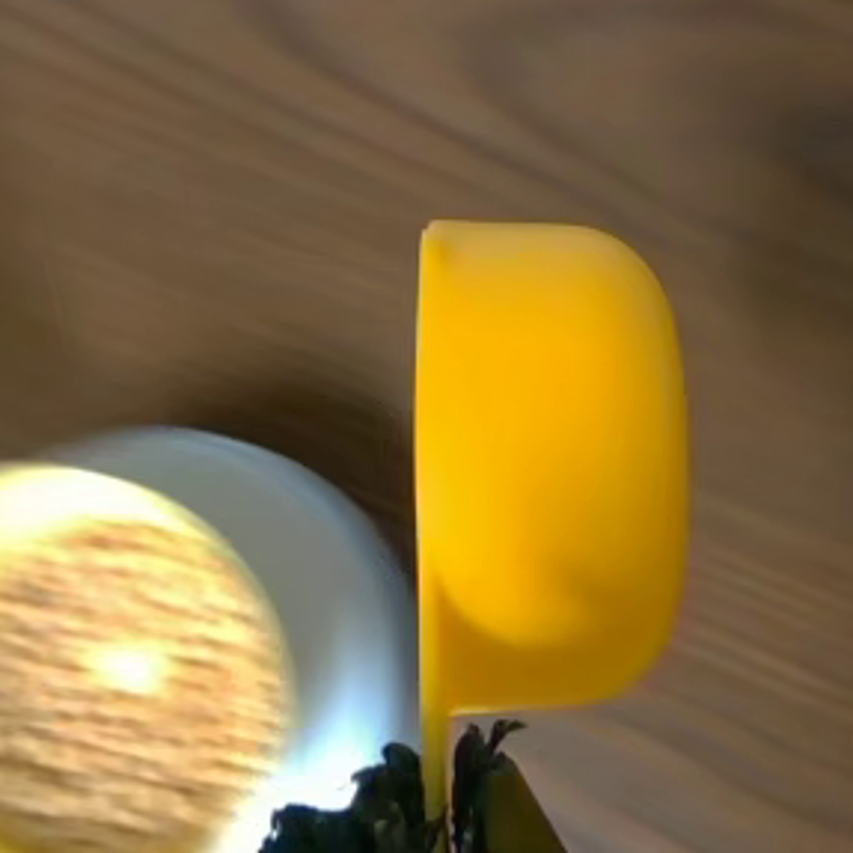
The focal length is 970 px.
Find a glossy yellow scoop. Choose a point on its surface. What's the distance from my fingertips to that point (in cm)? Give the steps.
Where the fingertips would meet: at (411, 851), depth ≈ 9.5 cm
Glossy yellow scoop: at (551, 387), depth ≈ 10.2 cm
Ahead = object depth - fingertip depth = 10.2 - 9.5 = 0.7 cm
Right of the fingertips ≈ 1.5 cm
Down from the fingertips ≈ -4.6 cm
Straight-line distance = sqrt(ahead^2 + right^2 + down^2) = sqrt(0.7^2 + 1.5^2 + (-4.6)^2) = 4.9 cm
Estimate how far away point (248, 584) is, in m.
0.26
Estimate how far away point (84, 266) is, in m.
0.34
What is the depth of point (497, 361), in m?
0.10
